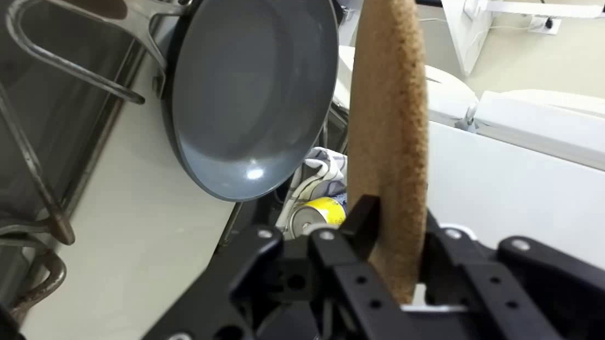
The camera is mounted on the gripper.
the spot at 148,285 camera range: 0.37 metres
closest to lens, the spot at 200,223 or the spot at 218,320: the spot at 218,320
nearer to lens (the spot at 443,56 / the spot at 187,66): the spot at 187,66
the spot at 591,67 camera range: 1.53 metres
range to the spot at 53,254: 0.28 metres
